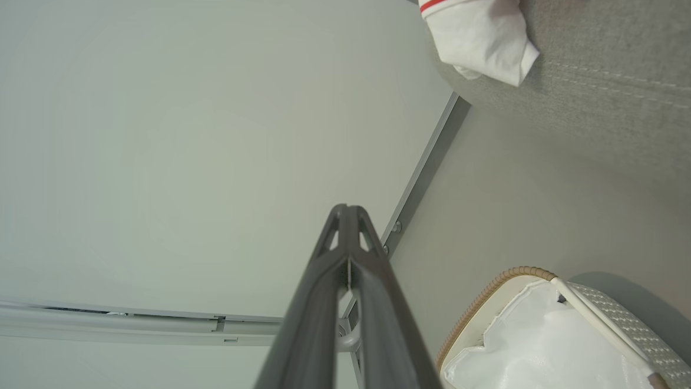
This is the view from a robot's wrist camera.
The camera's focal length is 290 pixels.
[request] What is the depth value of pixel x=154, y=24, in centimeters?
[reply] 54.0 cm
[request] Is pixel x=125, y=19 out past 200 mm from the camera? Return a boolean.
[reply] true
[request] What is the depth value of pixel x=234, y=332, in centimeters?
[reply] 92.2 cm
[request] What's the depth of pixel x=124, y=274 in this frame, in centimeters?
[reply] 75.9 cm
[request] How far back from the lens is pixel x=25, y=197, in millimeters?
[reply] 607 mm
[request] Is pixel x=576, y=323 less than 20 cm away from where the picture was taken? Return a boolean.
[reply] false
